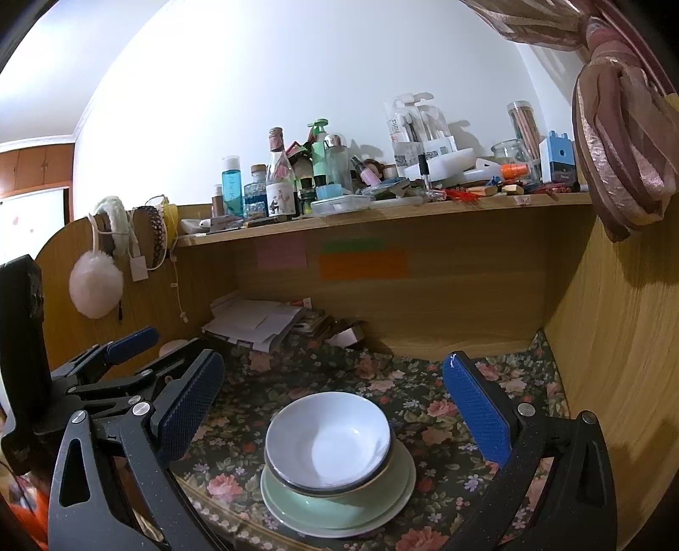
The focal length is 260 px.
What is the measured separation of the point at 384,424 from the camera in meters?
0.270

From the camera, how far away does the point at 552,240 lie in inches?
15.07

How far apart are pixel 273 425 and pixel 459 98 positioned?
67.9 centimetres

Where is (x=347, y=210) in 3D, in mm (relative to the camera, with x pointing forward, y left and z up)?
(318, -19, 89)

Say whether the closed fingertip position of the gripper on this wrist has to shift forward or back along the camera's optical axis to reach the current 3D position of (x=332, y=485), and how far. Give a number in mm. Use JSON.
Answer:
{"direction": "forward", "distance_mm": 74}

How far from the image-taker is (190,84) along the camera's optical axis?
643 mm

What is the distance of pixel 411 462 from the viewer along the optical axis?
0.267m

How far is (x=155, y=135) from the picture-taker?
29.79 inches

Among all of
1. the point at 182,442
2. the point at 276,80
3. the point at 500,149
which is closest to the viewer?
the point at 182,442

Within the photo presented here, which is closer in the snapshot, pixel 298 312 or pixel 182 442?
pixel 182 442

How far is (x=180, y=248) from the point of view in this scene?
20.77 inches

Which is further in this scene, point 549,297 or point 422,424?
point 549,297

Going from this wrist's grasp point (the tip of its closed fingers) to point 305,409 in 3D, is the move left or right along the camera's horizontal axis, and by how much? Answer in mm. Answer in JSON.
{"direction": "left", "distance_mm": 37}

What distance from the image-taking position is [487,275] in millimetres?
479

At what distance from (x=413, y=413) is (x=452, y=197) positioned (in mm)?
356

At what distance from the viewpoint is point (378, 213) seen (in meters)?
0.322

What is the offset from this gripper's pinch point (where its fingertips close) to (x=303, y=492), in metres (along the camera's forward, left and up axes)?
(0.071, 0.030, -0.178)

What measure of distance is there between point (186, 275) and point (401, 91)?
0.645 meters

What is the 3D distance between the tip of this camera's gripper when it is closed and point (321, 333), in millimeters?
451

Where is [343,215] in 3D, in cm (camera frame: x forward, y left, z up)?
(33.7, -1.5, 8.6)

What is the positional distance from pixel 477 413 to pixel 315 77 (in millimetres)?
708

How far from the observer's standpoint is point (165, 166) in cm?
76.3

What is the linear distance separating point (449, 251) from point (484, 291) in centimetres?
11.8

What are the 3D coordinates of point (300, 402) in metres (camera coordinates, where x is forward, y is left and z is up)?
(0.325, 0.043, -0.163)

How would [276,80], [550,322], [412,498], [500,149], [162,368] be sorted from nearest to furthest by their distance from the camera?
[162,368]
[412,498]
[500,149]
[550,322]
[276,80]

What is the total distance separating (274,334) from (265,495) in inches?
12.25

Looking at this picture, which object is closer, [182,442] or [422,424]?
[182,442]
